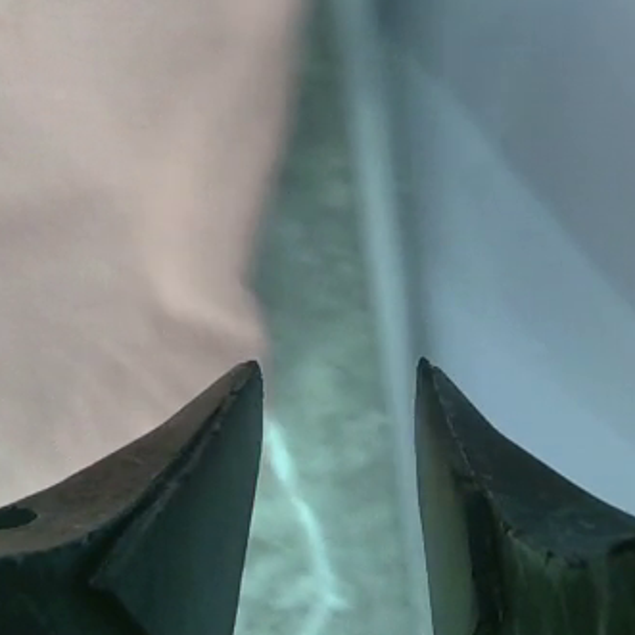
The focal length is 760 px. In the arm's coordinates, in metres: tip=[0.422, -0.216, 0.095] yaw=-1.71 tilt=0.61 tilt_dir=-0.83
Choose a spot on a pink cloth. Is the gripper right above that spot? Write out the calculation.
Pink cloth: pixel (12, 43)
Where the gripper would land: (233, 248)
Offset right in the picture ≈ -0.048 m
Offset up in the picture ≈ 0.059 m
Picture right, in the arm's axes = (cos(yaw), sin(yaw)) = (cos(-1.71), sin(-1.71)) = (-0.139, -0.990)
Picture up, in the arm's axes = (-sin(yaw), cos(yaw)) = (0.990, -0.139)
Move = offset right · picture right + offset up · picture up = -0.048 · (-0.139, -0.990) + 0.059 · (0.990, -0.139) = (0.065, 0.039) m
New position = tip + move = (0.422, -0.216) + (0.065, 0.039) = (0.487, -0.177) m
Distance to move = √(0.065² + 0.039²) = 0.076 m
Lined up (within 0.02 m)? 0.076 ≥ 0.02, so no
